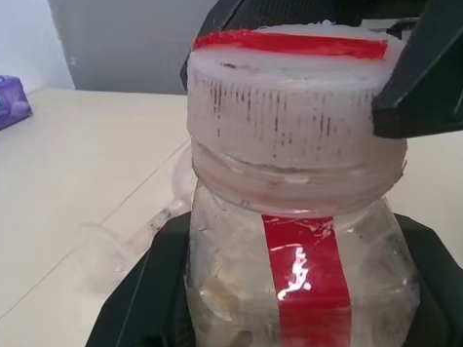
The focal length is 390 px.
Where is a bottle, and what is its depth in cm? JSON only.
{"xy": [302, 289], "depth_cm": 5.9}
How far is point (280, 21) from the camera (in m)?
0.091
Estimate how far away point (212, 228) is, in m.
0.068
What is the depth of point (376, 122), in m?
0.055
